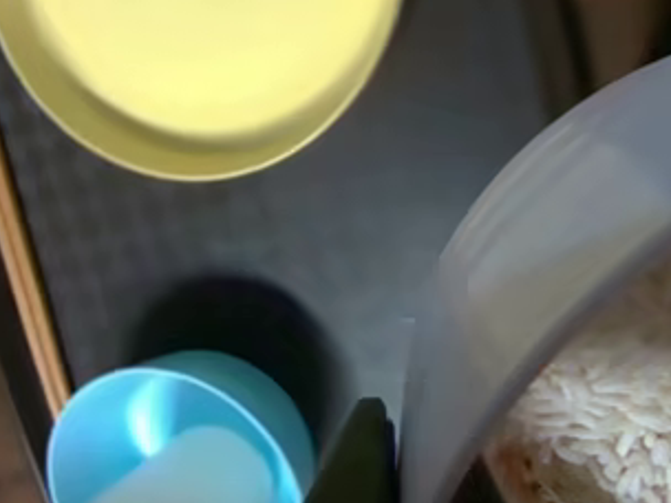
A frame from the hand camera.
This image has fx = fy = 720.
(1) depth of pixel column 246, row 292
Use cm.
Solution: 33.4cm
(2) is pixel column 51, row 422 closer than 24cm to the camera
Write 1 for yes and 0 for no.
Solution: 0
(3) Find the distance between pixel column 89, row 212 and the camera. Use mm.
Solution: 349mm
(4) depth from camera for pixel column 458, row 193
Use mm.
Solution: 289mm
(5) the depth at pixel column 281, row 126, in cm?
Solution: 30.3cm
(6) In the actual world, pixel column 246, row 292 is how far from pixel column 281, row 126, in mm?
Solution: 80mm
